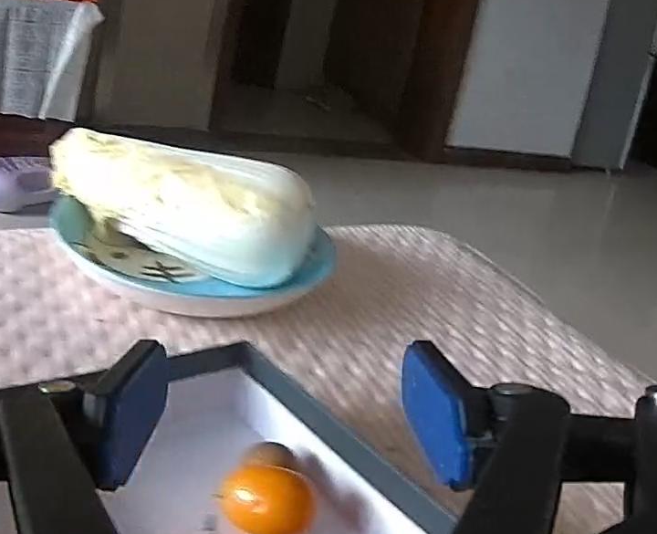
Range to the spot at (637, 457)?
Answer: 8.4 centimeters
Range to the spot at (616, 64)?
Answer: 306.8 centimeters
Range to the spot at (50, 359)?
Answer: 35.4 centimeters
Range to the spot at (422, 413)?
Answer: 12.9 centimeters
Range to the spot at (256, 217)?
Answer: 43.3 centimeters
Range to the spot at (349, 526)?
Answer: 29.2 centimeters
